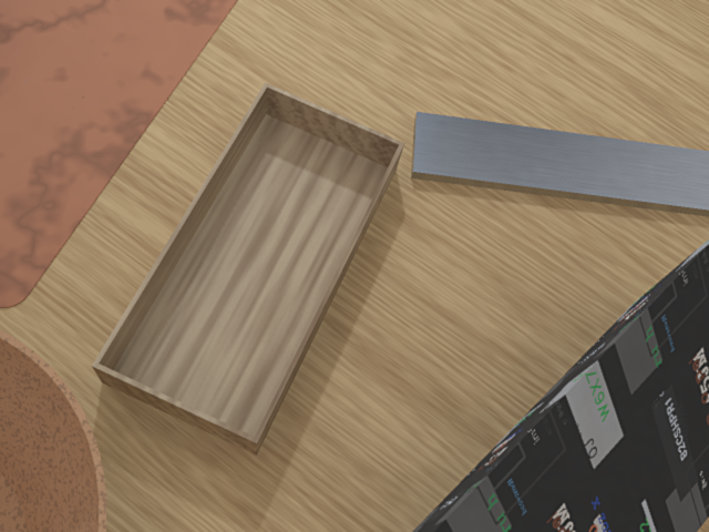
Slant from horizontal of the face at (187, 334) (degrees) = 0
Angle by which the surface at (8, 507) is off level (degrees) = 0
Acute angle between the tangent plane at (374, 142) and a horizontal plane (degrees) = 90
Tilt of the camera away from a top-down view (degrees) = 25
